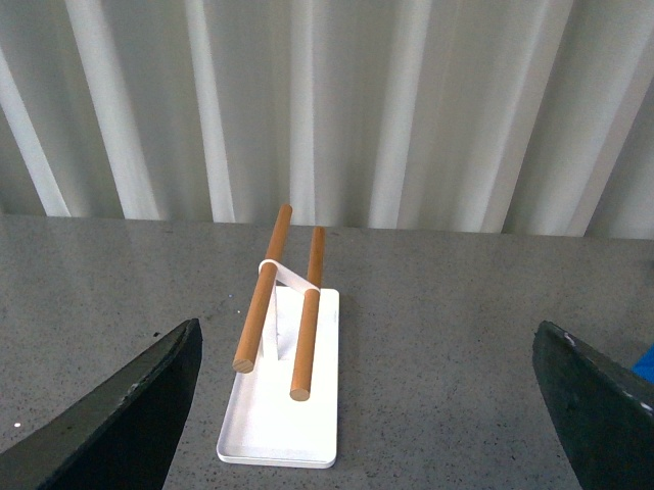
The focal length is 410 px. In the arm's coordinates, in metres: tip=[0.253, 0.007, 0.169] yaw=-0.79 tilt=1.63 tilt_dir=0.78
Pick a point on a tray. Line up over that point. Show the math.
Tray: pixel (281, 419)
Where the gripper would land: below the image
Offset right in the image ≈ -0.045 m
Offset up in the image ≈ 0.190 m
Image right, in the arm's axes = (cos(yaw), sin(yaw)) = (cos(-0.79), sin(-0.79)) = (0.704, -0.710)
Image up, in the arm's axes = (-sin(yaw), cos(yaw)) = (0.710, 0.704)
Move = offset right · image right + offset up · image up = -0.045 · (0.704, -0.710) + 0.190 · (0.710, 0.704) = (0.103, 0.166) m
Target = tip + move = (0.253, 0.007) + (0.103, 0.166) = (0.356, 0.173) m
Distance to move = √(0.103² + 0.166²) = 0.195 m
Already lined up (within 0.02 m)? 0.195 ≥ 0.02, so no
